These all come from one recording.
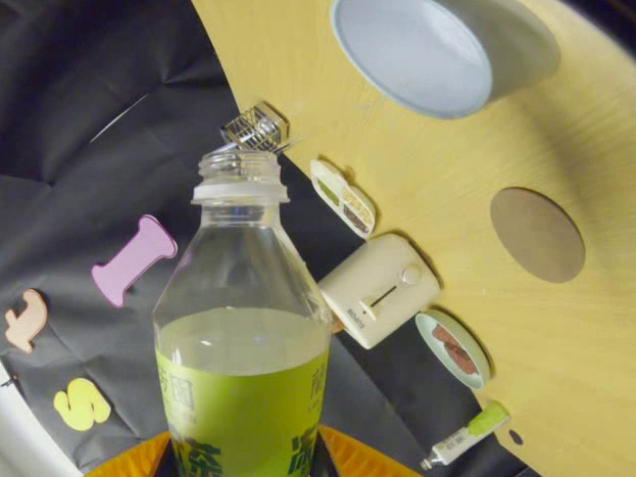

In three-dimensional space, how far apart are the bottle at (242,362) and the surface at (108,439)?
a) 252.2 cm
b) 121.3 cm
b
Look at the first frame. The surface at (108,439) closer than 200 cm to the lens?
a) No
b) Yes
b
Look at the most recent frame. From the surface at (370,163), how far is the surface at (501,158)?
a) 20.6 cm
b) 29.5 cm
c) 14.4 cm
b
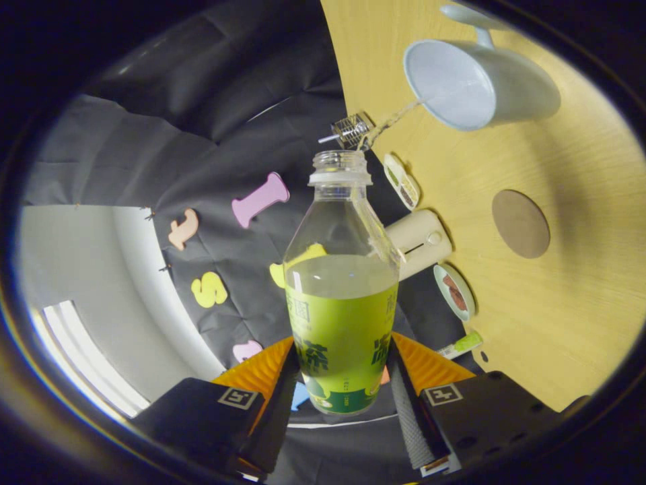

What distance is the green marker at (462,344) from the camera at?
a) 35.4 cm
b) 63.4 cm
b
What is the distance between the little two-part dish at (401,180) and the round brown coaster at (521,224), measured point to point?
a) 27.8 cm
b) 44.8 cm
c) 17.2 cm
b
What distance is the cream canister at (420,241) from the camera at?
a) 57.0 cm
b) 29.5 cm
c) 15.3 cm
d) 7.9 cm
a
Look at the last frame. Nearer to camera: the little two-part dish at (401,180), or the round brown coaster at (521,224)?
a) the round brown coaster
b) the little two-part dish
a
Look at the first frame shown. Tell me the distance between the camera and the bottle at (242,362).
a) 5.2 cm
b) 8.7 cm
b
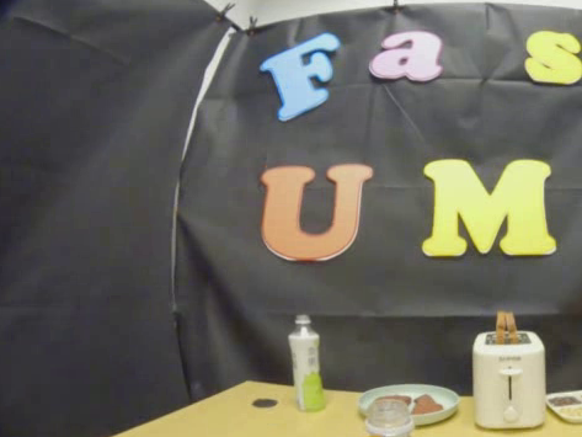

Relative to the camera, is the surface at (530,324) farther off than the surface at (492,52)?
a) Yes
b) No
b
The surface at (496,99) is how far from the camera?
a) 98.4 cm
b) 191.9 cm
a
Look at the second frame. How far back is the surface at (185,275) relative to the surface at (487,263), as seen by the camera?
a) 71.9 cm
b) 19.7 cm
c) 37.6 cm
a
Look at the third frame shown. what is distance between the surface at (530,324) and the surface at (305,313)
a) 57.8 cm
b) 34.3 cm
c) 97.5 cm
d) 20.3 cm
a
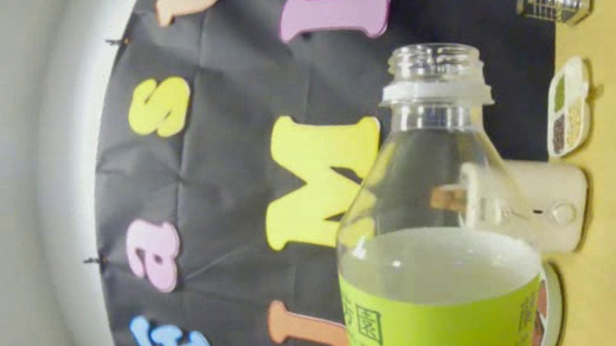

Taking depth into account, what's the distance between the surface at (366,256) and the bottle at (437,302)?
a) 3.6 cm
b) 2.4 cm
b
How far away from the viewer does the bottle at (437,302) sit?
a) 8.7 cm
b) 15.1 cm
a
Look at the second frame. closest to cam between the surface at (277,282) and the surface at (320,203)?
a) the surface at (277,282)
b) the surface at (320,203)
b
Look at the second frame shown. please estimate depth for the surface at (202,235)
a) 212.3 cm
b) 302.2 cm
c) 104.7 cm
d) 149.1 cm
c
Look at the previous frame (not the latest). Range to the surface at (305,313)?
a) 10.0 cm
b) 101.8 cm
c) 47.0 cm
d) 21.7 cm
b
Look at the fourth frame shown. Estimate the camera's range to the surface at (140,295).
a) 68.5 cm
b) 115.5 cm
b
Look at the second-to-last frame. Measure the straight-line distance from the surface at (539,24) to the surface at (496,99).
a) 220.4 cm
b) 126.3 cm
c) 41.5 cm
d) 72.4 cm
c
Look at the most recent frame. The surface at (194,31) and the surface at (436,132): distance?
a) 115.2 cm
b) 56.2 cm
a
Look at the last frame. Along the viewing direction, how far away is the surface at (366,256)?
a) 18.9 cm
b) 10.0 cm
b
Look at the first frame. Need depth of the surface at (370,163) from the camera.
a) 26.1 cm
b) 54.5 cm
b
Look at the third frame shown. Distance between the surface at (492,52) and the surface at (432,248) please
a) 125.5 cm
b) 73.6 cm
b
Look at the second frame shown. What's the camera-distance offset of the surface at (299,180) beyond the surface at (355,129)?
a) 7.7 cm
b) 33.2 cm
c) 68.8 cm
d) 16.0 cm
b
